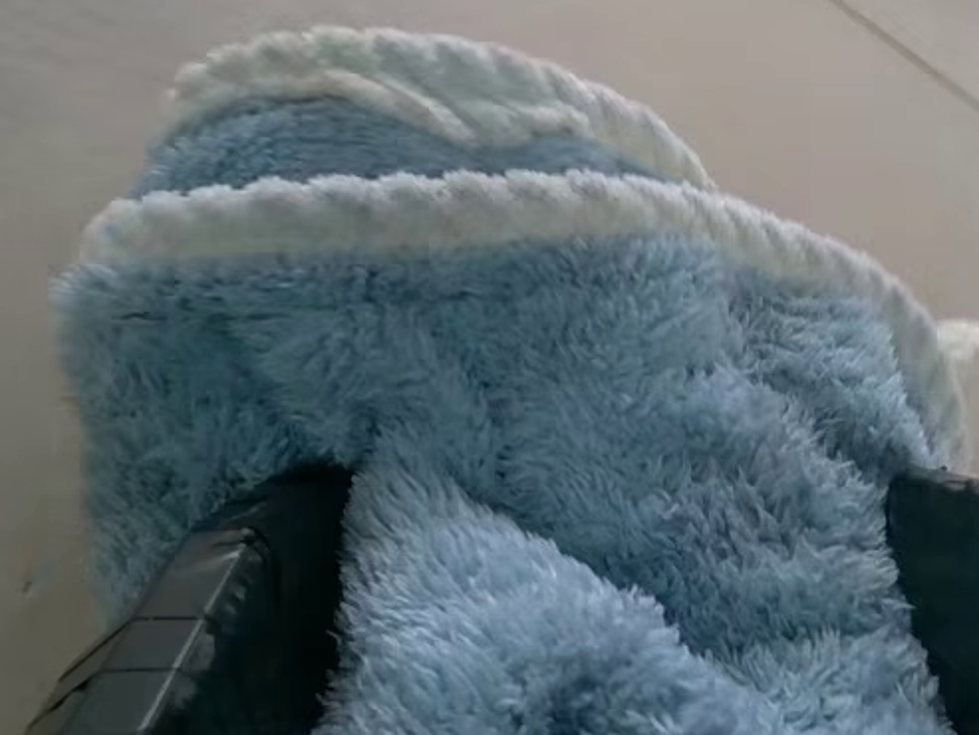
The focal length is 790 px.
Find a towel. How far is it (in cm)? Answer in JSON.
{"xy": [624, 404], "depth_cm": 8.7}
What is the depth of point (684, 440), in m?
0.087
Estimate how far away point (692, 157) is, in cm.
10.9
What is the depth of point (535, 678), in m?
0.062
